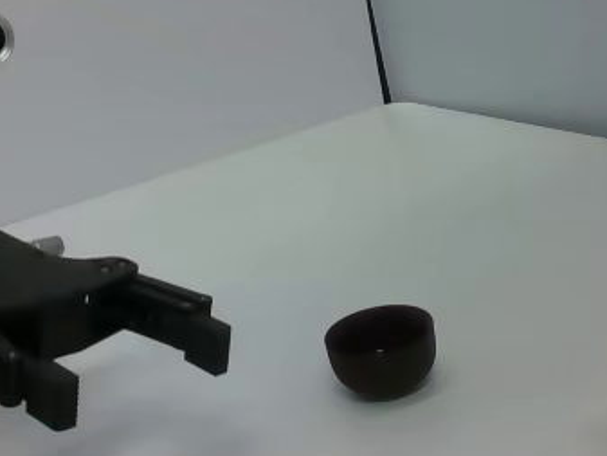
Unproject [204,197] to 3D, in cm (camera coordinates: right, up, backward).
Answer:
(-8.0, 2.5, -87.7)

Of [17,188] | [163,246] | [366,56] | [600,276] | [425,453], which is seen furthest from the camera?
[366,56]

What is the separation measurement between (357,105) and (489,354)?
55.7cm

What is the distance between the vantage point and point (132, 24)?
922mm

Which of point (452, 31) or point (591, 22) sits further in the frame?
point (452, 31)

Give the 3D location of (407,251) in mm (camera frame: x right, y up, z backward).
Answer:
(64, -14, -671)

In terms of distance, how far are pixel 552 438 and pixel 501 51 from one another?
51.8 cm

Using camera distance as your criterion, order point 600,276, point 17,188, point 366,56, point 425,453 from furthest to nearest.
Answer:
point 366,56
point 17,188
point 600,276
point 425,453

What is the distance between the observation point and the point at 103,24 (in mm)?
910

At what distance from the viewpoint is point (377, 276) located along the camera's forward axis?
63.9cm

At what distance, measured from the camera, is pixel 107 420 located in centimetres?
53.2

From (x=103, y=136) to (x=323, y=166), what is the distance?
0.637ft

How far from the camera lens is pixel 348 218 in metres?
0.750

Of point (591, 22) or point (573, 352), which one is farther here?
point (591, 22)

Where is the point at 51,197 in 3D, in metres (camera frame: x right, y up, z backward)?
(-0.213, 0.026, -0.924)

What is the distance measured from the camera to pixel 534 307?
1.836ft

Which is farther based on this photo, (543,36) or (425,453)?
(543,36)

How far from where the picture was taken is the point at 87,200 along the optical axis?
93.6 centimetres

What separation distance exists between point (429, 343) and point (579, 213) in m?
0.221

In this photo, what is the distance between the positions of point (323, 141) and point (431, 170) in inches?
6.82

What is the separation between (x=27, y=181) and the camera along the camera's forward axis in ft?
2.992

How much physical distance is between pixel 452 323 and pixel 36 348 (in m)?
0.226

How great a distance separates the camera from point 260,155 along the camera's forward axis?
3.179 ft
